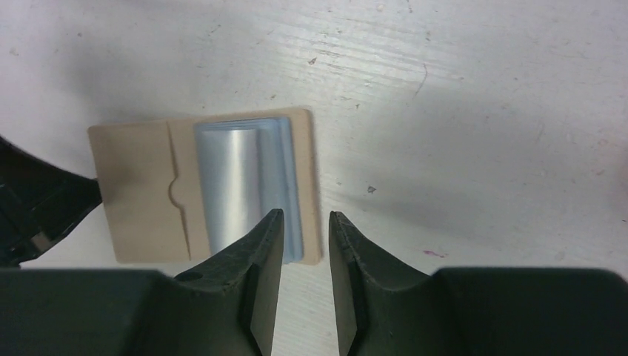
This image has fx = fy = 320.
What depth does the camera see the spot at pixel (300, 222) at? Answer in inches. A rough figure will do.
9 inches

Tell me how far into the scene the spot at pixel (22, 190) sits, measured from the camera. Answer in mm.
184 millimetres

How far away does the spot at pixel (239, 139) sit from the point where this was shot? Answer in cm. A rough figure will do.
21 centimetres

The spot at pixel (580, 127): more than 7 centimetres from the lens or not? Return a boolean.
true

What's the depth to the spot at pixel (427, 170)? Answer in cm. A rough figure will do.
19 centimetres

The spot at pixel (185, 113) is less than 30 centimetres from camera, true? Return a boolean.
true

